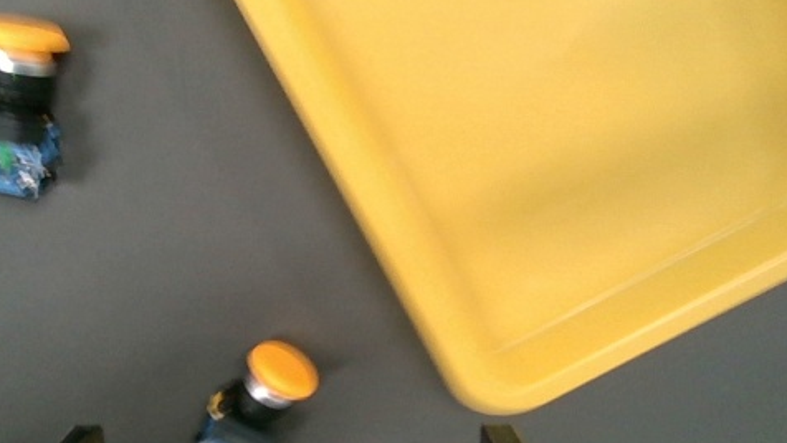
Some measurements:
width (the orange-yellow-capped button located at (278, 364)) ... 39 millimetres
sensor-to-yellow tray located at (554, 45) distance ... 319 millimetres
